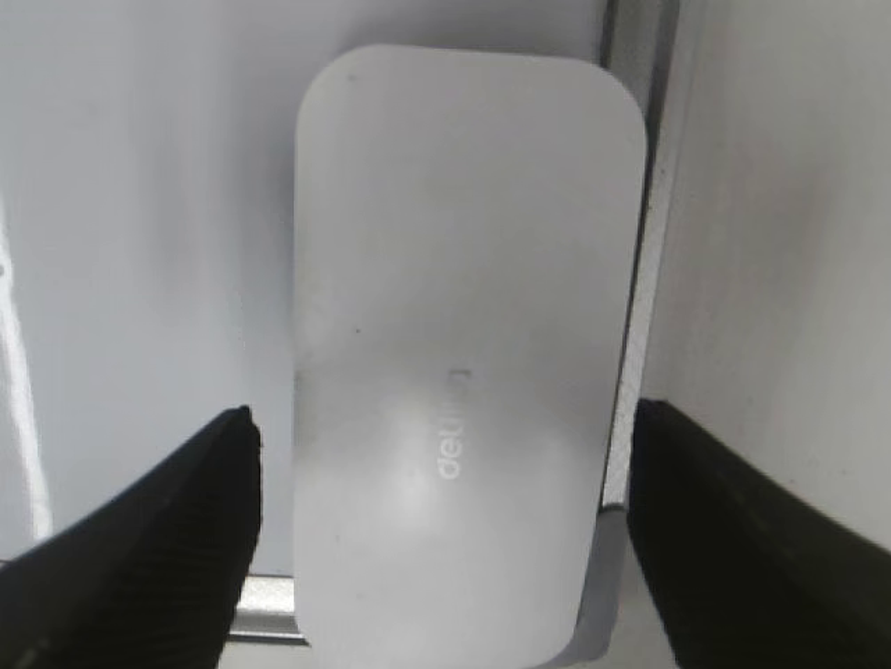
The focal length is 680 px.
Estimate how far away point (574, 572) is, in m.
0.147
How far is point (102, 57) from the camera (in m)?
0.141
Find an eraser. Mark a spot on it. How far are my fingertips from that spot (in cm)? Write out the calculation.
Where the fingertips would meet: pixel (442, 452), depth ≈ 12.1 cm
Eraser: pixel (467, 279), depth ≈ 12.4 cm
Forward = object depth - fingertip depth = 12.4 - 12.1 = 0.3 cm
Right of the fingertips ≈ 0.5 cm
Down from the fingertips ≈ -3.1 cm
Straight-line distance = √(forward² + right² + down²) = √(0.3² + 0.5² + (-3.1)²) = 3.2 cm
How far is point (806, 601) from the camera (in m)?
0.068
